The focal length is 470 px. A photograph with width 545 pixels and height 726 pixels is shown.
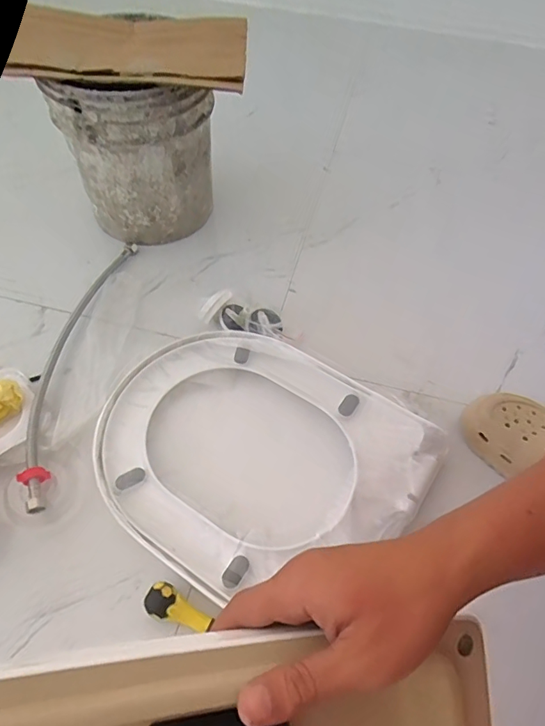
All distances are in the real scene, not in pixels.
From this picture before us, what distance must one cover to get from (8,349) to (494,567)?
0.691 meters

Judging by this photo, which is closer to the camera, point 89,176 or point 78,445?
point 78,445

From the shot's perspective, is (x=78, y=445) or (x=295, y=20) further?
(x=295, y=20)

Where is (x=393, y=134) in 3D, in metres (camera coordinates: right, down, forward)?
(0.323, -0.613, 1.271)

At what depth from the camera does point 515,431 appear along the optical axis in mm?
596

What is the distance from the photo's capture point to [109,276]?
764 millimetres

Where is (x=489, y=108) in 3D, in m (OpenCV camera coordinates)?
(0.472, -0.554, 1.033)

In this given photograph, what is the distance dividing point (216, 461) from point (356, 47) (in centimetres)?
107.4

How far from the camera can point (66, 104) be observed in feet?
2.081

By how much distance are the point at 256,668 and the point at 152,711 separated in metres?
0.055

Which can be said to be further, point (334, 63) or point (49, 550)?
point (334, 63)

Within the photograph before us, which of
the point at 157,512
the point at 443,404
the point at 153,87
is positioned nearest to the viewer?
the point at 157,512

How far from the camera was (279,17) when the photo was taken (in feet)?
4.055

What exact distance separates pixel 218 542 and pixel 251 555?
4.0cm

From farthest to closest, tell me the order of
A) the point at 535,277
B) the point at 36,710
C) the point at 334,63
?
the point at 334,63 → the point at 535,277 → the point at 36,710

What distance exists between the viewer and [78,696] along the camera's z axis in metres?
0.223

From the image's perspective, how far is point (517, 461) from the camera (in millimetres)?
595

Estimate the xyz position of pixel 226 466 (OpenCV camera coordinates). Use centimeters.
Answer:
(-5.7, 13.0, 58.6)

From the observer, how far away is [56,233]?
32.30 inches

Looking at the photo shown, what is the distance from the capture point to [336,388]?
2.137 feet

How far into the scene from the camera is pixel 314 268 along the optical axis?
3.089 ft

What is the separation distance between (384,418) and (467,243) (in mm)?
543

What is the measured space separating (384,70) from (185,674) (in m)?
1.265
